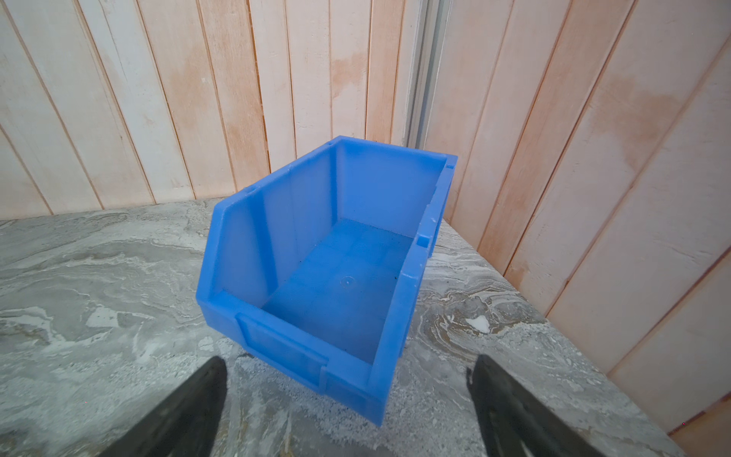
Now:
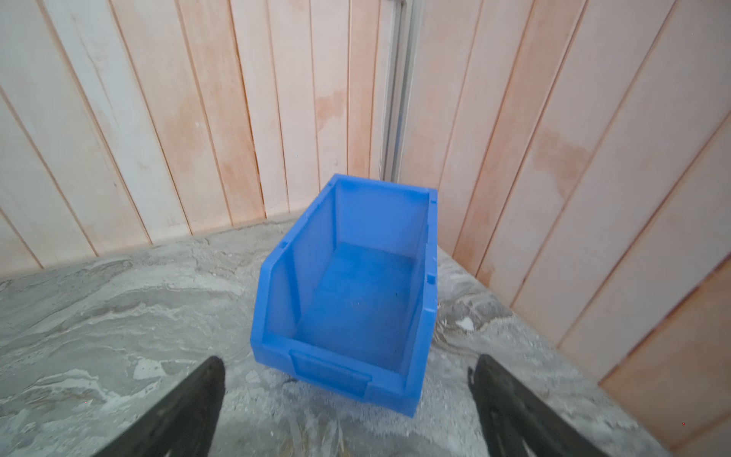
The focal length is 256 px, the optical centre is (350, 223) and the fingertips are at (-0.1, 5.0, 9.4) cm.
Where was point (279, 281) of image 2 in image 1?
[238, 229]
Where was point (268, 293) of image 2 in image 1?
[220, 239]
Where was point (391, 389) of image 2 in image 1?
[352, 381]
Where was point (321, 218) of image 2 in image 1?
[313, 176]
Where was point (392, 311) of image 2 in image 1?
[387, 296]
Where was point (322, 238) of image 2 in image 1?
[313, 202]
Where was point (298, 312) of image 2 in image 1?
[270, 279]
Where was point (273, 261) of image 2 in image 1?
[230, 202]
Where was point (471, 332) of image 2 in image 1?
[484, 335]
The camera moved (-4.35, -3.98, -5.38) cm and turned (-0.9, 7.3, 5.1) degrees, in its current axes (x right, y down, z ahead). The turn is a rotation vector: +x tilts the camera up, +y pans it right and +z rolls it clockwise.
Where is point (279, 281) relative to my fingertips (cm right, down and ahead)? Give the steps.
In image 1: (238, 229)
Lens distortion: small
Without the rotation = (238, 229) rotated by (0.9, -7.3, -5.1) degrees = (198, 237)
Parallax in x = 198 - 279 = -81 px
Pixels from centre = 198 - 350 = -152 px
Depth = (focal length × move right - pixels from centre × move ahead) / parallax = (256 × (-4.35) - (-152) × (-5.38)) / (-81) = (-1113.6 - 817.76) / (-81) = -1931.36 / (-81) = 23.8 cm
Right of the camera ≈ -6.6 cm
Down from the camera ≈ 5.0 cm
Offset = (right, down, depth) - fingertips = (-6.6, 5.0, 23.8) - (-0.1, 5.0, 9.4) = (-6.5, 0.0, 14.4) cm
Between the fingers? no
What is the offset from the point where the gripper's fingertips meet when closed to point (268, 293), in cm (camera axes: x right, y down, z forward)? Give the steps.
In image 1: (220, 239)
Lens distortion: small
Without the rotation = (220, 239) rotated by (0.9, -7.3, -5.1) degrees = (178, 250)
Parallax in x = 178 - 268 = -90 px
Pixels from centre = 178 - 350 = -172 px
Depth = (focal length × move right - pixels from centre × move ahead) / parallax = (256 × (-4.35) - (-172) × (-5.38)) / (-90) = (-1113.6 - 925.36) / (-90) = -2038.96 / (-90) = 22.7 cm
Right of the camera ≈ -7.2 cm
Down from the camera ≈ 5.8 cm
Offset = (right, down, depth) - fingertips = (-7.2, 5.8, 22.7) - (-0.1, 5.0, 9.4) = (-7.1, 0.8, 13.3) cm
Between the fingers? no
